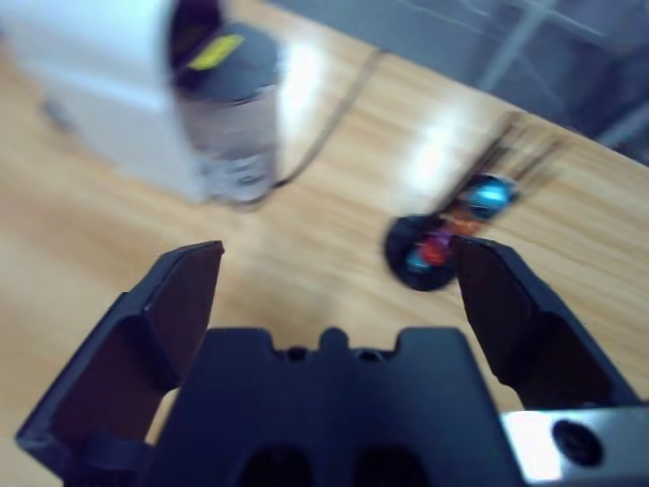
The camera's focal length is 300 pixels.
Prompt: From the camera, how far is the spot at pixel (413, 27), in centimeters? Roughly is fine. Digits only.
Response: 187

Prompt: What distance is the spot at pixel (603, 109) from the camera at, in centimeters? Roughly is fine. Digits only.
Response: 149

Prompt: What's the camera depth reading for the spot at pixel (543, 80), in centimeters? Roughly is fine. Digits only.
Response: 159

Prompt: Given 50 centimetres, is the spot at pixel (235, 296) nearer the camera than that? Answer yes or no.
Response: Yes

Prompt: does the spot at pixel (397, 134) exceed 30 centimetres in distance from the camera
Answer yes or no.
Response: Yes

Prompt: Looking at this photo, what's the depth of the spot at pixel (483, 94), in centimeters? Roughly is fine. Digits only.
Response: 54

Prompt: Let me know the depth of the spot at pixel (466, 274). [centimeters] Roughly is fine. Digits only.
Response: 10

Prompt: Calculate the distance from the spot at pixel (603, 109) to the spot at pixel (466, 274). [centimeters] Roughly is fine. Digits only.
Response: 207

